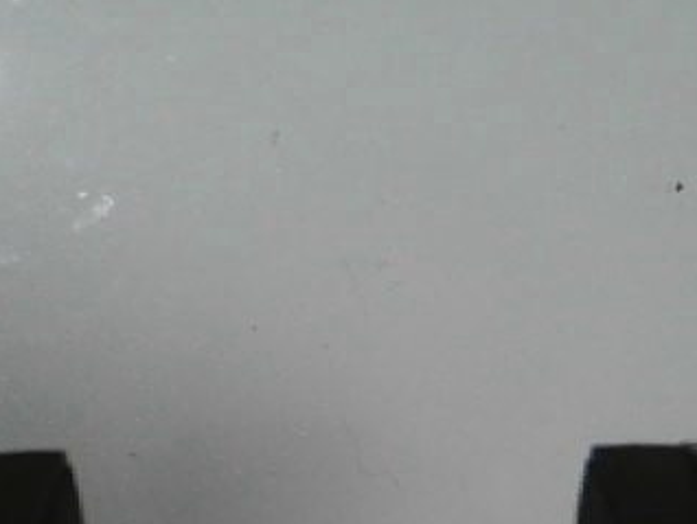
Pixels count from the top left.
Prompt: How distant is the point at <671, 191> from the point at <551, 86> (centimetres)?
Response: 5.9

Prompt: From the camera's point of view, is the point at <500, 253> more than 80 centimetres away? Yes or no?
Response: No

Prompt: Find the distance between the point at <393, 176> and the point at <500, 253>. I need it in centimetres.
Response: 4.7

